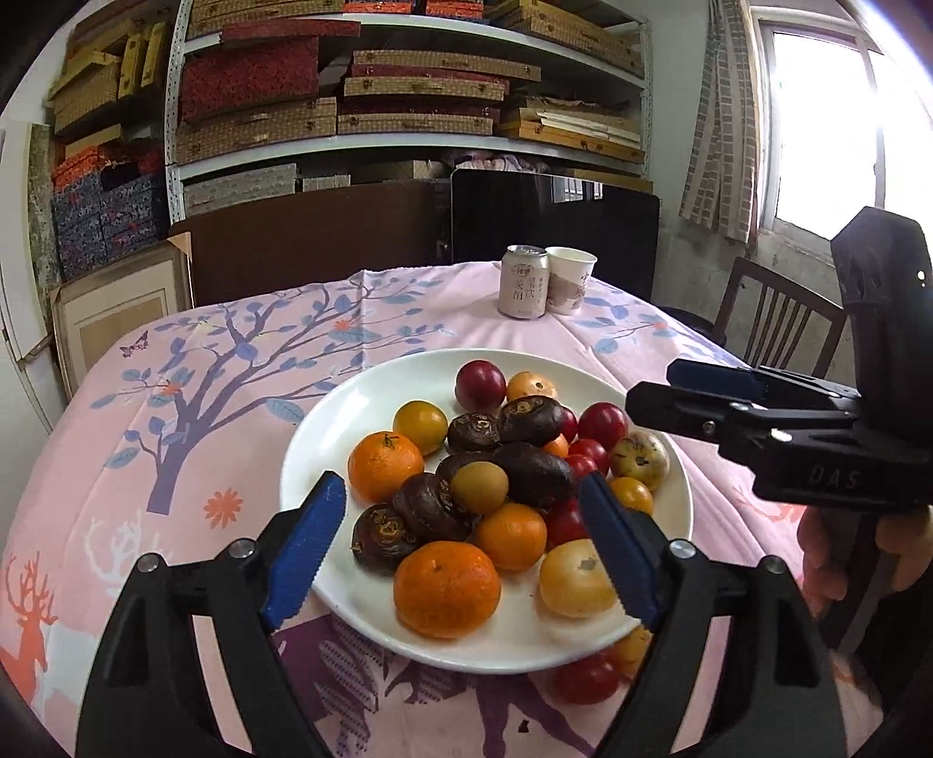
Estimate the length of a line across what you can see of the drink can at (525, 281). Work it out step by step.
Physical size ≈ 6.2 cm
Endpoints: (500, 280), (547, 283)
Apparent size = sqrt((547 - 500)^2 + (283 - 280)^2) = 47 px
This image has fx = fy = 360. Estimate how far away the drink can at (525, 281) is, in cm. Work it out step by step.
Depth = focal length * physical size / apparent size = 360 * 6.2 / 47 = 47.5 cm
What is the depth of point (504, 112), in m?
1.109
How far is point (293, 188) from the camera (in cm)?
95.0
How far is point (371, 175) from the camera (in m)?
1.090
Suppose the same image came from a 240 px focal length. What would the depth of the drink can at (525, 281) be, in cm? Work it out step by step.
Depth = focal length * physical size / apparent size = 240 * 6.2 / 47 = 31.7 cm
